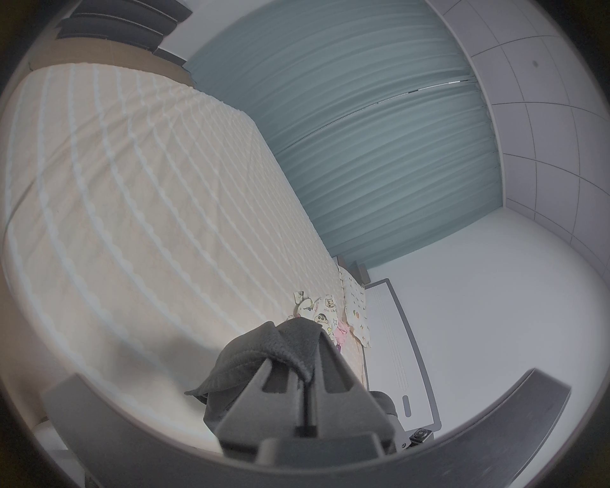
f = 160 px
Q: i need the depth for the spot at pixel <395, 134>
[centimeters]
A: Roughly 128.2cm.
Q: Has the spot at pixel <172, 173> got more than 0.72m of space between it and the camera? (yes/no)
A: no
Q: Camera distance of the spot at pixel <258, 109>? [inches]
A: Around 51.1in.
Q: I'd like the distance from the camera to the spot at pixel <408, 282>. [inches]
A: 61.0in.
